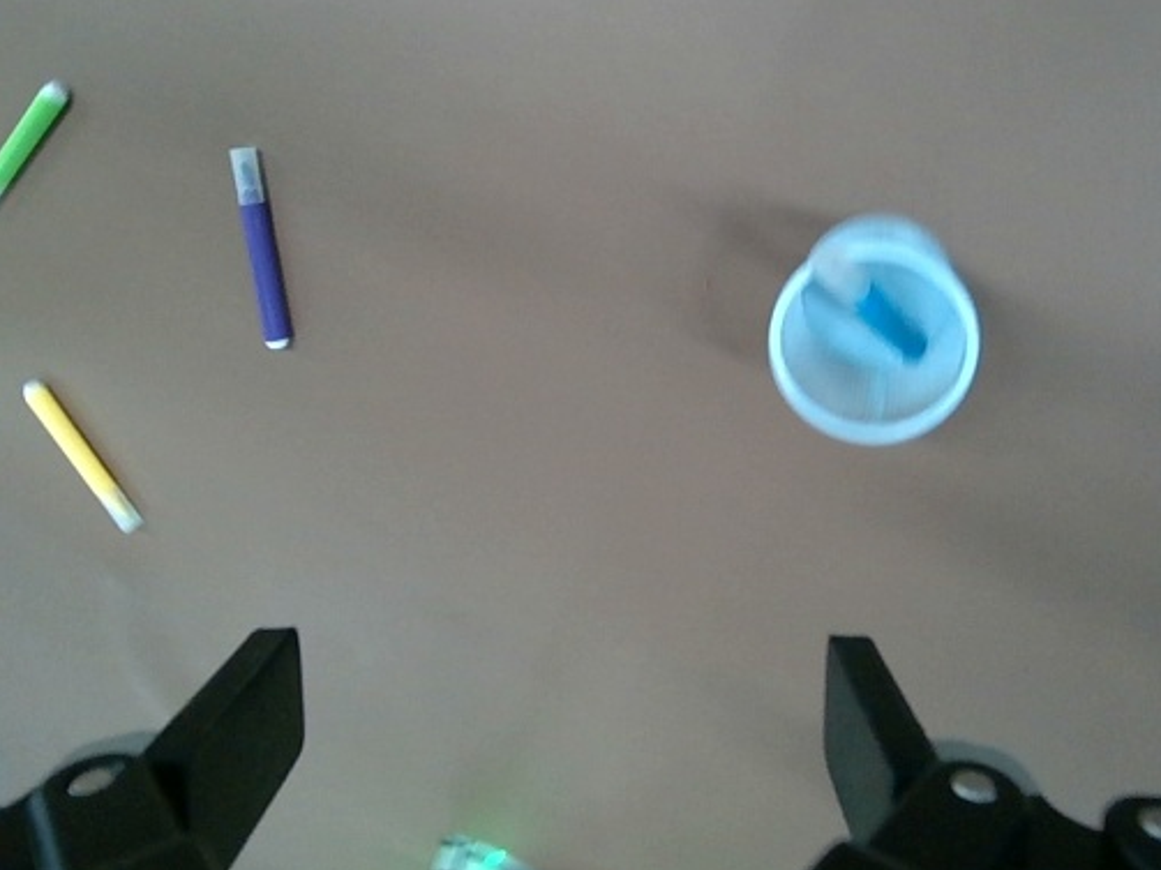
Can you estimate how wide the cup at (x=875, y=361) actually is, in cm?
Just about 9.3 centimeters.

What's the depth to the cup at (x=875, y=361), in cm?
Approximately 48.2 centimeters.

